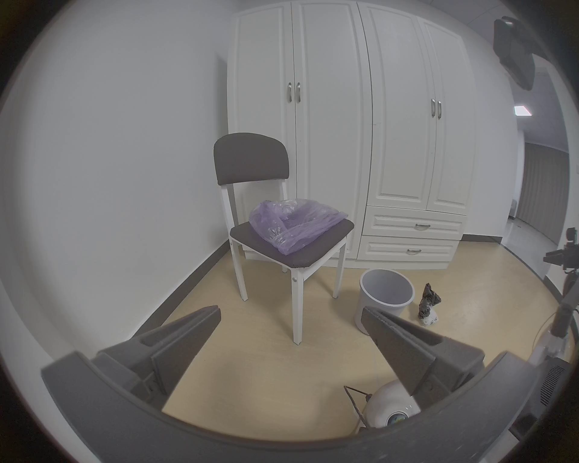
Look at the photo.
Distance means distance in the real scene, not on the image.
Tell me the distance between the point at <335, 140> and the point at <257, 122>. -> 0.43 m
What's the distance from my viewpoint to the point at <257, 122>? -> 0.74 m
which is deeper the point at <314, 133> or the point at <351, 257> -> the point at <351, 257>
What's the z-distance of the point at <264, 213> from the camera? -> 0.49 m
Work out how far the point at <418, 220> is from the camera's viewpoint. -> 0.78 m
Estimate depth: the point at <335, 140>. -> 0.72 m
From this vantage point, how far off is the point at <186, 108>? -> 0.66 m
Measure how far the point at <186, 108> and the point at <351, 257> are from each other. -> 1.38 m
